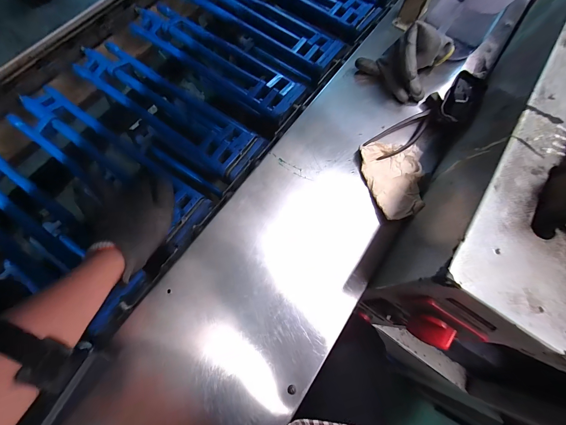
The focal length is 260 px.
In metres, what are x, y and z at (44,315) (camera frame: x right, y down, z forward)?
(-0.213, 0.092, 0.235)

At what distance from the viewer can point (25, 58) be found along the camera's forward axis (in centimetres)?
45.5

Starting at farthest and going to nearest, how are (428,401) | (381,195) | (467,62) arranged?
(428,401)
(467,62)
(381,195)

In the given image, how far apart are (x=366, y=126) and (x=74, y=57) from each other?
1.871 feet

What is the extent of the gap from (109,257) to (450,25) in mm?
680

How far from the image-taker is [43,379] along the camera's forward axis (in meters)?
0.225

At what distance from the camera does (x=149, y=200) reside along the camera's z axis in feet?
1.226

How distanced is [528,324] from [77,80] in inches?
31.68

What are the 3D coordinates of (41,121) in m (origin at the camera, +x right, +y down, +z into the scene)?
(-0.406, -0.154, 0.443)

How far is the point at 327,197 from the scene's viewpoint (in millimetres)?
406

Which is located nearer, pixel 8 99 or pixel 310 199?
pixel 310 199

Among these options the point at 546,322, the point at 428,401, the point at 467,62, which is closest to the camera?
the point at 546,322

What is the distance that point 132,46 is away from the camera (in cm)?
64.1

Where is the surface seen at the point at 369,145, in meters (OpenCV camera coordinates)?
(0.134, -0.103, 0.408)

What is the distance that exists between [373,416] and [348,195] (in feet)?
3.121

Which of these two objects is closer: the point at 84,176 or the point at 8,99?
the point at 84,176

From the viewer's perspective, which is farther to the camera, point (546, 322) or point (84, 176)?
point (84, 176)

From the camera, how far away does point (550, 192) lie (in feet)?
0.778

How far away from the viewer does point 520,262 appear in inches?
8.26

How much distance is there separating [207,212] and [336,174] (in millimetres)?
209

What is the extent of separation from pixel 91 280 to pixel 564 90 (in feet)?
1.752

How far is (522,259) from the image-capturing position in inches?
8.29

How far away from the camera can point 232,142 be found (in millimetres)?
447
